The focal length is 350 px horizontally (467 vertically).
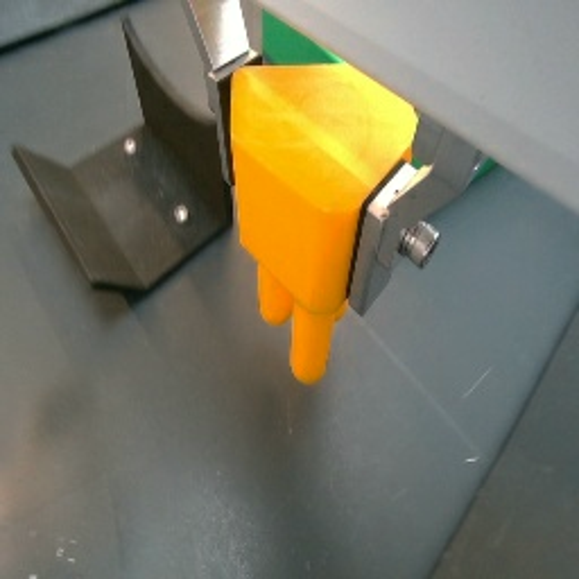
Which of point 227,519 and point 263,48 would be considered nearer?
point 227,519

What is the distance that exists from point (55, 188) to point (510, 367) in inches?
12.71

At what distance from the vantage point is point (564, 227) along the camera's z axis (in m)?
0.29

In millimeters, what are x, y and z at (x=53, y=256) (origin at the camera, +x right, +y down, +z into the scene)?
(-166, -18, 253)

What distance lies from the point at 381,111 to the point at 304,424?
0.462 ft

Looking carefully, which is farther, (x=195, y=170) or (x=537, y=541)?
(x=195, y=170)

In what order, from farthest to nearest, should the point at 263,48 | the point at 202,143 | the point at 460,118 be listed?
the point at 263,48 > the point at 202,143 > the point at 460,118

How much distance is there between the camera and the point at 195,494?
19.1cm

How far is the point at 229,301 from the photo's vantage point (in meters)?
0.24

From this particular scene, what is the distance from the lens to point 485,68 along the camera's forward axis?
60mm

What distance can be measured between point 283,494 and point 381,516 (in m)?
0.05

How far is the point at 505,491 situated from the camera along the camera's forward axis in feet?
0.60

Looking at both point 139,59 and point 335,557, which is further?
point 139,59

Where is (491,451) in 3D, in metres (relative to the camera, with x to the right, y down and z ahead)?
(0.125, 0.072, 0.208)

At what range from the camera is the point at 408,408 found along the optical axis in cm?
21.7

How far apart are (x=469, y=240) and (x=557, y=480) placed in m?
0.15

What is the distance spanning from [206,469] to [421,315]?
6.34 inches

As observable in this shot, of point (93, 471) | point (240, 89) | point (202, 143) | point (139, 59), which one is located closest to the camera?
point (240, 89)

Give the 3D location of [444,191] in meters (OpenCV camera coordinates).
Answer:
(0.043, -0.020, 0.093)

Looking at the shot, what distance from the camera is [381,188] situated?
107 mm

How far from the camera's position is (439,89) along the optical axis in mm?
67

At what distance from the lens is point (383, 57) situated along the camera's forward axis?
0.240 feet

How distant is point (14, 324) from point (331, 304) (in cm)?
21.7
